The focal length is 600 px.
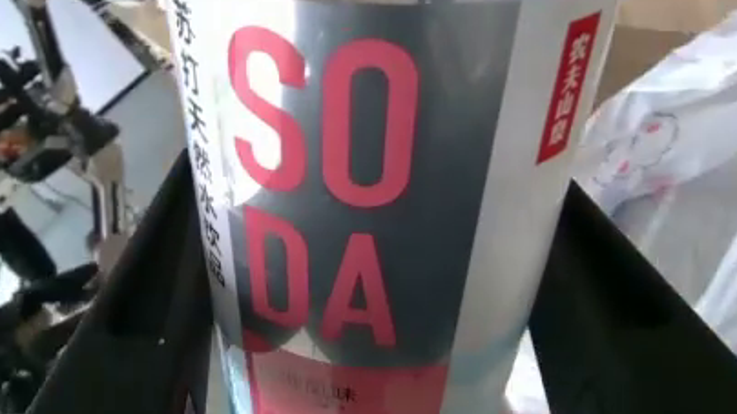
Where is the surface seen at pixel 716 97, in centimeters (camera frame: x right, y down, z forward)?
(27.3, -8.7, 49.3)

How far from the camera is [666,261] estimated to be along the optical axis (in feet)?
1.754

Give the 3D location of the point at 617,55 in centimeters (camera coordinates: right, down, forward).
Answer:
(31.3, -19.4, 78.0)

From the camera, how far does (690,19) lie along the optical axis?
67.0cm

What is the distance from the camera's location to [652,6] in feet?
2.300

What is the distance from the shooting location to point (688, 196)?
56.5 cm

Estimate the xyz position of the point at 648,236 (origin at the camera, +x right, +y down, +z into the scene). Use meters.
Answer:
(0.250, 0.026, 0.564)

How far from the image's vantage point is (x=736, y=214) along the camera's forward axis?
20.68 inches

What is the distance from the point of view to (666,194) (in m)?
0.581

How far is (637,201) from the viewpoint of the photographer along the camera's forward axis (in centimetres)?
59.7

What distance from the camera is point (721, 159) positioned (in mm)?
530

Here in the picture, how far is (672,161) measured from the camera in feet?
1.843
